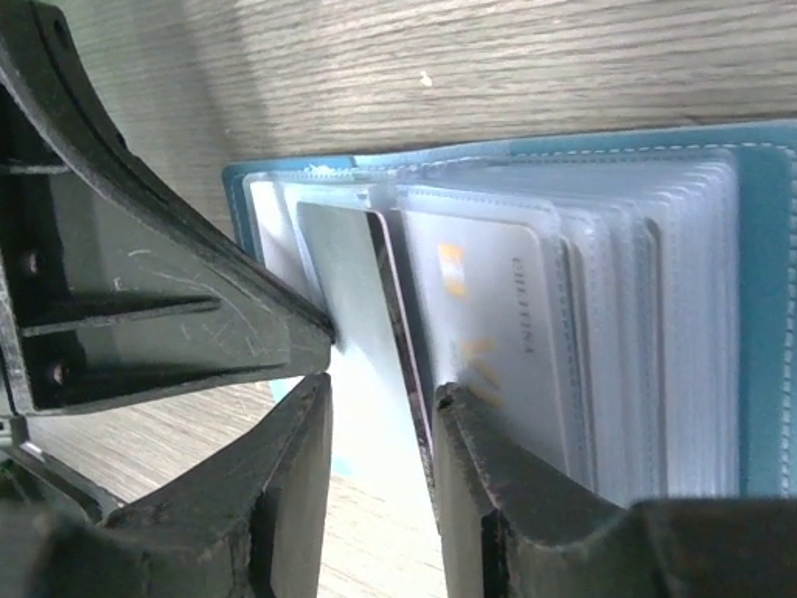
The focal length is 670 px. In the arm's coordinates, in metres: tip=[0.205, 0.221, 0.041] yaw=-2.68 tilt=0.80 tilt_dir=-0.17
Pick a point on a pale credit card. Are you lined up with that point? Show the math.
Pale credit card: at (350, 292)
Where the gripper would land if it went straight down: (409, 379)
Error right in the picture: about -0.023 m
Error up in the picture: about 0.014 m
Picture right, in the arm's axes = (cos(yaw), sin(yaw)) = (cos(-2.68), sin(-2.68)) = (-0.895, -0.445)
Picture up, in the arm's axes = (-sin(yaw), cos(yaw)) = (0.445, -0.895)
Move = error right * picture right + error up * picture up = -0.023 * (-0.895, -0.445) + 0.014 * (0.445, -0.895) = (0.027, -0.002) m
New position = tip + move = (0.205, 0.221) + (0.027, -0.002) = (0.232, 0.219) m
Distance to move = sqrt(0.027^2 + (-0.002)^2) = 0.027 m
Lined up (within 0.02 m)? 0.027 >= 0.02, so no
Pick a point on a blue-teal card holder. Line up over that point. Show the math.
Blue-teal card holder: at (769, 292)
Where the gripper would land if it went straight down: (409, 379)
Error right in the picture: about 0.066 m
Error up in the picture: about 0.034 m
Picture right, in the arm's axes = (cos(yaw), sin(yaw)) = (cos(-2.68), sin(-2.68)) = (-0.895, -0.445)
Picture up, in the arm's axes = (-sin(yaw), cos(yaw)) = (0.445, -0.895)
Move = error right * picture right + error up * picture up = 0.066 * (-0.895, -0.445) + 0.034 * (0.445, -0.895) = (-0.044, -0.060) m
New position = tip + move = (0.205, 0.221) + (-0.044, -0.060) = (0.161, 0.161) m
Distance to move = sqrt((-0.044)^2 + (-0.060)^2) = 0.074 m
Already lined up (within 0.02 m)? 0.074 >= 0.02, so no
